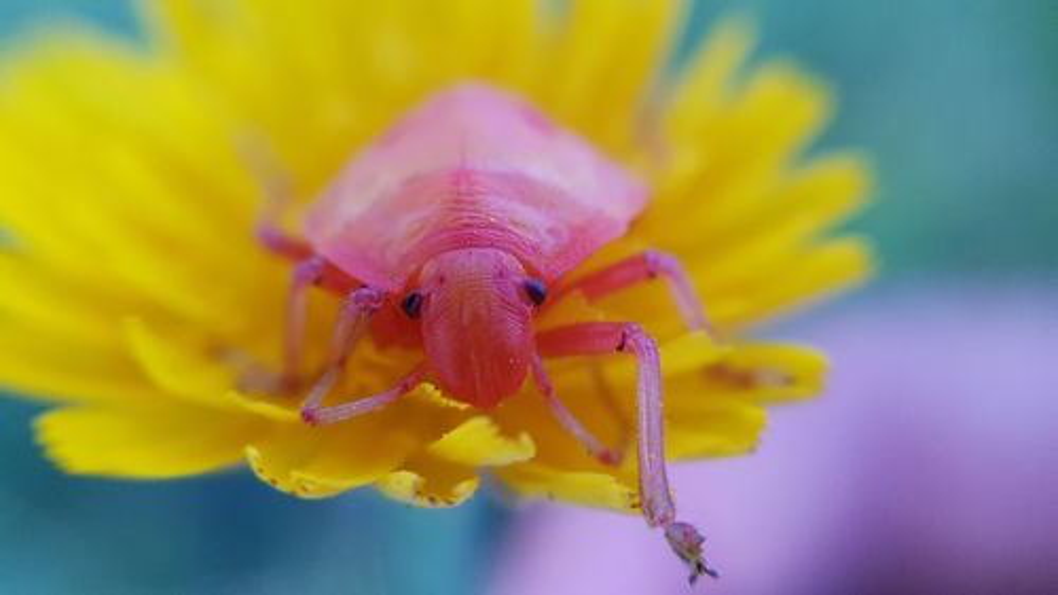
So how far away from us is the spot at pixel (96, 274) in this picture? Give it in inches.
2 in.
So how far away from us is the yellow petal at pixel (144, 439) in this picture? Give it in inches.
2 in.
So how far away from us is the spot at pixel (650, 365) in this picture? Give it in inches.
2 in.
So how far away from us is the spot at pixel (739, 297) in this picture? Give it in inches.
2 in.
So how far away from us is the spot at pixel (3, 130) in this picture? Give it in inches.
2 in.
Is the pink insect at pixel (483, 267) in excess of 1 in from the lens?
Yes.
